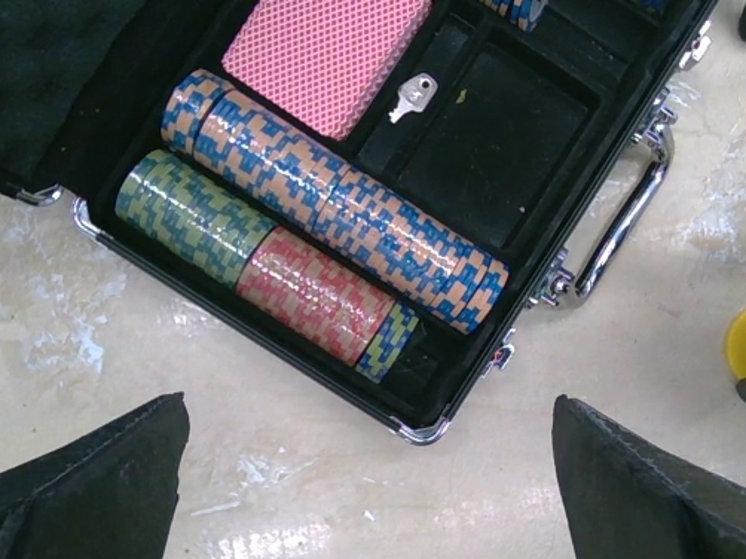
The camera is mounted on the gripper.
How much reach is still needed along the approach axis to get level with the small key? In cm, please.
=> 22.2 centimeters.
Along the gripper's forward direction, how far do the fingertips have left to the case handle? In cm, please.
=> 17.3 centimeters.
After going 40 centimeters forward, am I still short of the pink card deck? True or false?
=> False.
Left or right: which way must the jaws travel to line up with the case handle?
=> Right.
For the next grasp on the pink card deck, shift left or shift right?
=> Left.
Compared with the jaws, is the small key on the left or the right?
=> Right.
